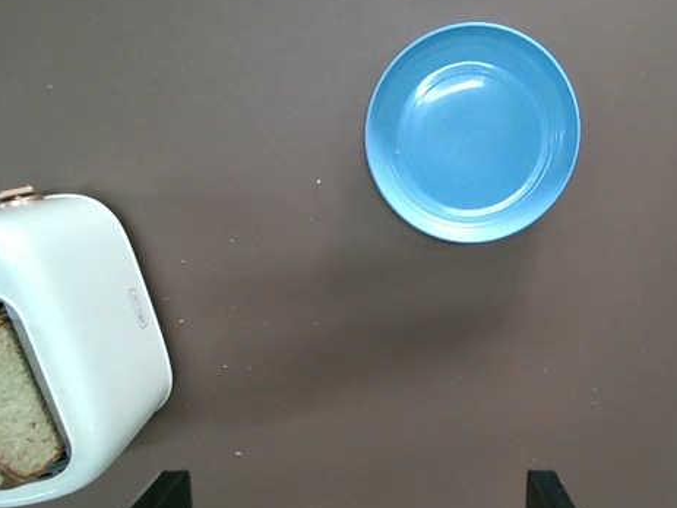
- Could you estimate how far the round blue plate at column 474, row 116 is from the fingertips of the gripper? Reply in plain English.
- The fingertips are 0.428 m from the round blue plate.
- Ignoring left-right and up-down, how far ahead of the fingers along the approach axis is the toaster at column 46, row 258? Reply in plain English.
- It's 0.254 m.
- Compute the up-down displacement of the toaster from the gripper's pointing axis in the gripper's frame. Reply in plain English.
- Approximately 0.045 m up.
- Before grasping the toaster, does the gripper need to go left? (Y/N)
- Y
